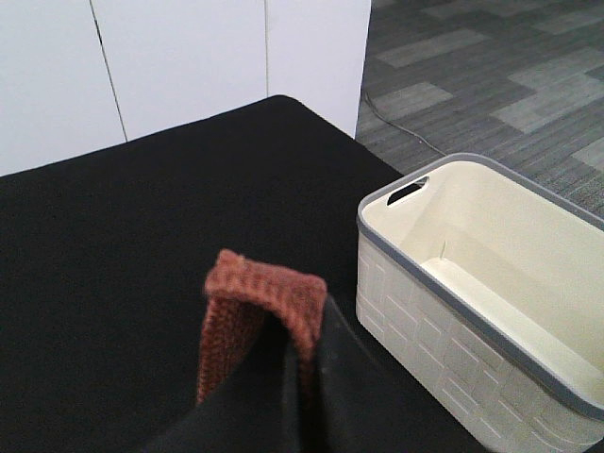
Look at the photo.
- I'd like the distance from the camera to pixel (66, 343). (Unit: m) A rough figure will do. Digits only.
= 0.67
- Camera distance of pixel (169, 47) (m)? A rough figure will do. Digits only.
= 1.04
- I want to know how far pixel (414, 67) is from the camera. (Unit: m) A rough figure will do. Digits only.
= 3.19
- Work out how far pixel (506, 160) is from the camera's viewpoint. (Unit: m) A rough figure will do. Digits only.
= 2.37
- Compared to pixel (50, 333), how much farther from the lens is pixel (89, 89) (m)? A rough figure will do. Digits only.
= 0.30
